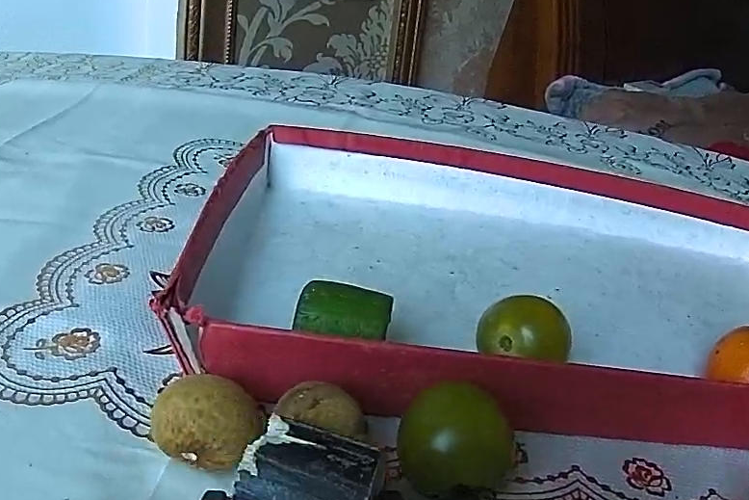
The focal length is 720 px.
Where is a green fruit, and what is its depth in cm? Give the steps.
Pixel: (455, 435)
Opposite edges: (397, 445), (512, 430)
Span in the image = sqrt((512 - 397)^2 + (445 - 430)^2) = 116 px
True span: about 3.3 cm
Depth = focal length * true span / span in the image = 720 * 3.3 / 116 = 20.5 cm
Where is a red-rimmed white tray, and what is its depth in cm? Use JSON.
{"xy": [654, 271], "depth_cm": 34.8}
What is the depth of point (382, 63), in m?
1.076
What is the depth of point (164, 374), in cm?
24.6
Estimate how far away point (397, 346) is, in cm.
21.1
